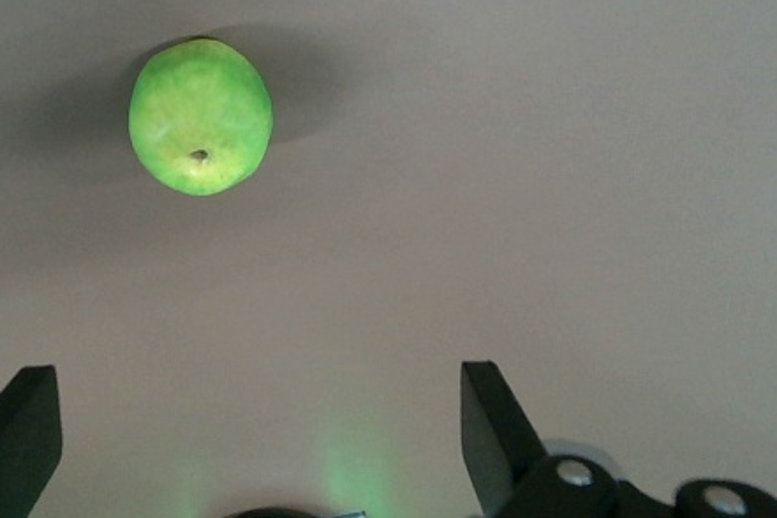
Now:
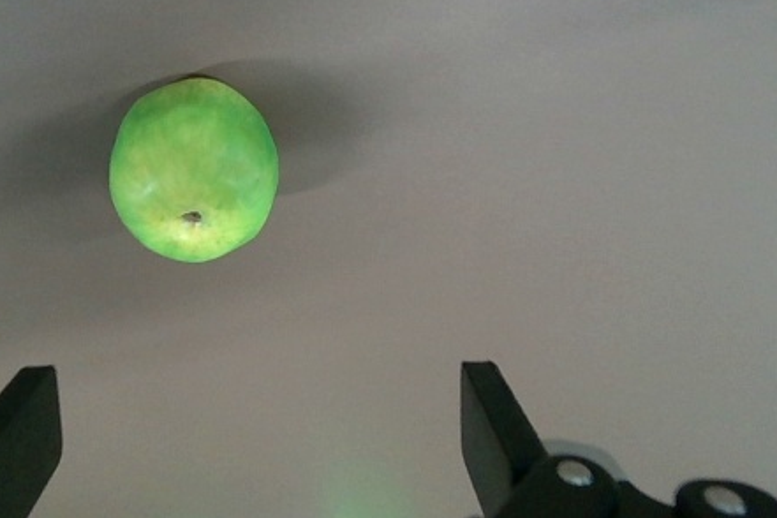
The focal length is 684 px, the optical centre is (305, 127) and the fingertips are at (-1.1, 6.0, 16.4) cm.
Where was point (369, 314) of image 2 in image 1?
[355, 251]
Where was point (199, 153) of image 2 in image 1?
[206, 99]
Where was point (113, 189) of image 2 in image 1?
[132, 130]
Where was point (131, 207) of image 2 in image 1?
[148, 145]
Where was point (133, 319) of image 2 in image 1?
[141, 254]
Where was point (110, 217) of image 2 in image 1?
[123, 162]
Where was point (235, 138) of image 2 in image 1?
[236, 88]
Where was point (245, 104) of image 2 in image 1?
[244, 62]
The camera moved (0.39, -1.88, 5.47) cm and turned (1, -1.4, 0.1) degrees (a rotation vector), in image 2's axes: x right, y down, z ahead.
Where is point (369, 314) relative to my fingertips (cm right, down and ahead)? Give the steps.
Same point in image 1: (355, 251)
Lens distortion: small
Corrected for the turn = (355, 251) rotated by (-1, 1.4, -0.1) degrees = (372, 264)
Shift in y = 264 - 314 = -50 px
Pixels from centre = 264 - 127 = 137 px
Depth = (focal length * move down - pixels from centre * move ahead) / shift = (684 * (-1.88) - 137 * 5.47) / (-50) = (-1285.92 - 749.39) / (-50) = -2035.31 / (-50) = 40.7 cm
Right of the camera = (x - centre x) * depth / focal length = (369 - 305) * 40.7 / 684 = 3.8 cm
Down from the camera = (y - centre y) * depth / focal length = (314 - 127) * 40.7 / 684 = 11.1 cm
Offset = (right, down, depth) - fingertips = (3.8, 11.1, 40.7) - (-1.1, 6.0, 16.4) = (4.9, 5.1, 24.3) cm
Would closing now pinch that exact spot? no
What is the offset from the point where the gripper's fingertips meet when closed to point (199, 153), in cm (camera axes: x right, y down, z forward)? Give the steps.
Same point in image 1: (206, 99)
Lens distortion: small
Corrected for the turn = (206, 99) rotated by (-1, 1.4, -0.1) degrees = (223, 111)
Shift in y = 111 - 153 = -42 px
Pixels from centre = 111 - 127 = -16 px
Depth = (focal length * move down - pixels from centre * move ahead) / shift = (684 * (-1.88) - (-16) * 5.47) / (-42) = (-1285.92 - (-87.52)) / (-42) = -1198.4 / (-42) = 28.5 cm
Right of the camera = (x - centre x) * depth / focal length = (199 - 305) * 28.5 / 684 = -4.4 cm
Down from the camera = (y - centre y) * depth / focal length = (153 - 127) * 28.5 / 684 = 1.1 cm
Offset = (right, down, depth) - fingertips = (-4.4, 1.1, 28.5) - (-1.1, 6.0, 16.4) = (-3.3, -4.9, 12.1) cm
Would closing now pinch that exact spot? no
